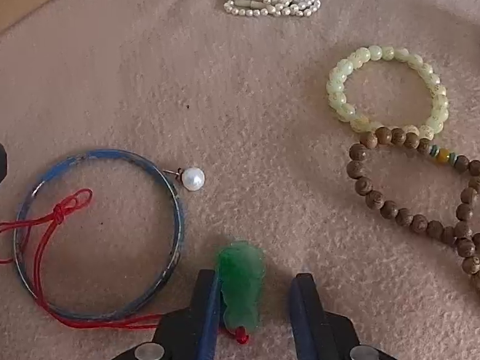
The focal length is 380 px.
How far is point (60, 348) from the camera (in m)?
0.110
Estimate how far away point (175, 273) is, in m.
0.124
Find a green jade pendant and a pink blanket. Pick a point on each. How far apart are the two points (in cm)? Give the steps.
Green jade pendant: at (241, 285), depth ≈ 11.7 cm
Pink blanket: at (186, 76), depth ≈ 16.7 cm
Offset in the image plane ≈ 8.5 cm
Depth offset = 16.7 − 11.7 = 5.0 cm
Total distance = √(offset in the image plane² + depth offset²) = √(8.5² + 5.0²) = 9.9 cm
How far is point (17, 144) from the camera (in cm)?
15.3
